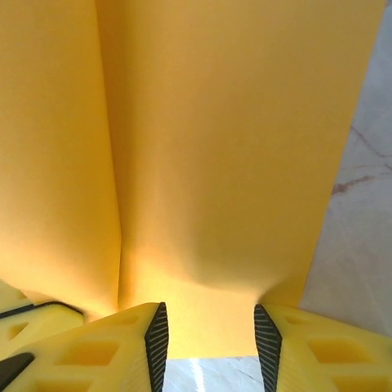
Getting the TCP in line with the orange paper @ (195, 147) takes 0 centimeters to the left and 5 centimeters up.
